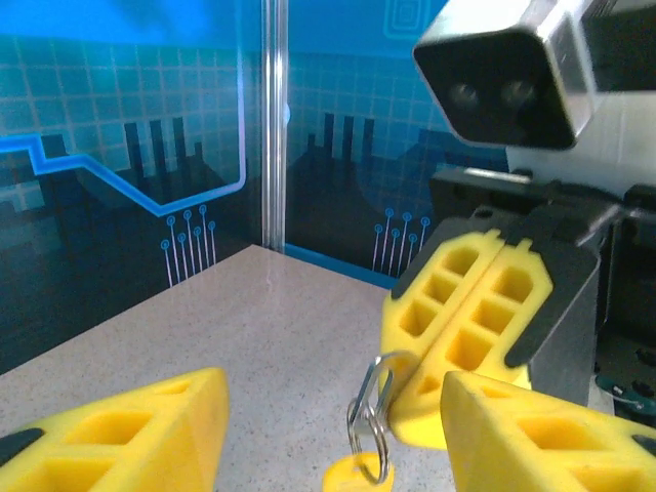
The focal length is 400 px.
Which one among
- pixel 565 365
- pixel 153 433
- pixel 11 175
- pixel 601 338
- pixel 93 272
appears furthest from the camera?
pixel 93 272

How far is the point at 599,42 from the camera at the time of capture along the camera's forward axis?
0.09 metres

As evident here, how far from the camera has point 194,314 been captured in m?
0.66

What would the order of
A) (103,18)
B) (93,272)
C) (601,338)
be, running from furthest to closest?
(93,272) → (103,18) → (601,338)

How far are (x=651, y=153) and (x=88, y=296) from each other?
67.0cm

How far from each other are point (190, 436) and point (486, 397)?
5.5 centimetres

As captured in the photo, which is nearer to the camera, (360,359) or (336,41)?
(360,359)

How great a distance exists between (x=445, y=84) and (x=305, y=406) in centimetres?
46.2

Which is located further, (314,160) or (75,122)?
(314,160)

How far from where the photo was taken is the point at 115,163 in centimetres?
58.2

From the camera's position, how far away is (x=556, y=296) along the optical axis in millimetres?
102

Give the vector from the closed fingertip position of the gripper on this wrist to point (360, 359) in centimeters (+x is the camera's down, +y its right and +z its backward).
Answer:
(13.2, 4.6, -48.9)

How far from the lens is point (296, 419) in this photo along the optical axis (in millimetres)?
480

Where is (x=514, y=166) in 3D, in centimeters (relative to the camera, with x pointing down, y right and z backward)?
(-3.0, 7.1, -15.2)

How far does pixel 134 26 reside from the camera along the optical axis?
551 millimetres

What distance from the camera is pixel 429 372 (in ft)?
0.36

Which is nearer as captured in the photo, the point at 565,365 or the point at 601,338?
the point at 565,365

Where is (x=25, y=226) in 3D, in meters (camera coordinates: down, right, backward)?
(-0.025, -0.383, -0.500)

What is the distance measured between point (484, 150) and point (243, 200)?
1.568 ft

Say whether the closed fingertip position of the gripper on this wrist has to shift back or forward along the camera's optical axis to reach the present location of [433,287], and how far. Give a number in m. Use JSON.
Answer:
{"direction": "forward", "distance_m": 0.036}

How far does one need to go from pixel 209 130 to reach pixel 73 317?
375mm

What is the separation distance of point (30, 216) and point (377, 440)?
0.56 m

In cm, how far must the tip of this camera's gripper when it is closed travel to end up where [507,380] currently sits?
4.3

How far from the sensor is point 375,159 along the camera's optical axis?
75.9 centimetres

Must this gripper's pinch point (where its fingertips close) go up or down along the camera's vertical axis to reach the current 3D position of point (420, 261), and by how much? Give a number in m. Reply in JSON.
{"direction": "up", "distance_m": 0.029}

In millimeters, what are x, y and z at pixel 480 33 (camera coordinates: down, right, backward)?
(-51, 37, -96)

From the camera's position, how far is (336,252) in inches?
34.80
